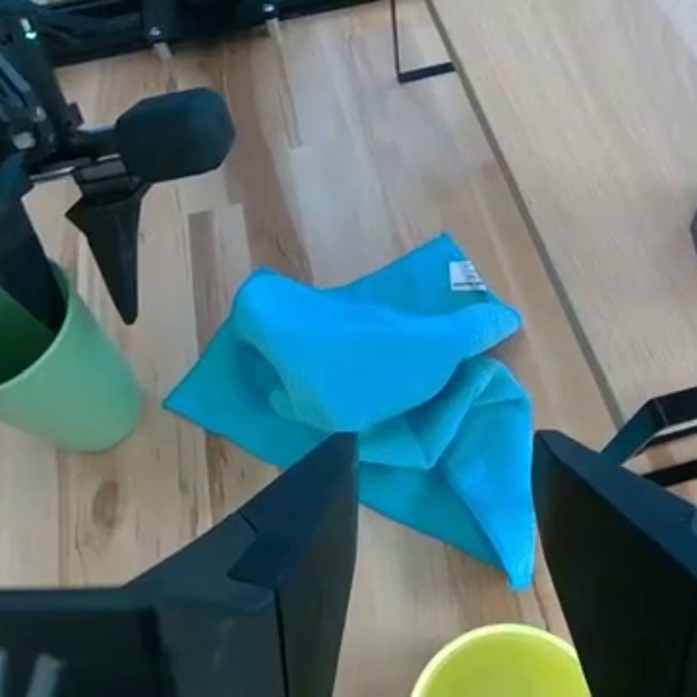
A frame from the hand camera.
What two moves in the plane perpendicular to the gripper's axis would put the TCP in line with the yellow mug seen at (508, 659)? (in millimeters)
Right: 39mm / down: 165mm.

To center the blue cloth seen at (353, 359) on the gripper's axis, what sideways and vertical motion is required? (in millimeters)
Left: 34mm / down: 79mm.

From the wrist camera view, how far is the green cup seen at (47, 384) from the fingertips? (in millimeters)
278mm.

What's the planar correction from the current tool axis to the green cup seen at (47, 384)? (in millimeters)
Left: 186mm / down: 72mm.

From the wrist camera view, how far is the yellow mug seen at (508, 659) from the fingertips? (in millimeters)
203mm.

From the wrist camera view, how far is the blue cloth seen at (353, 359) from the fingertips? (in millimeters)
261mm.

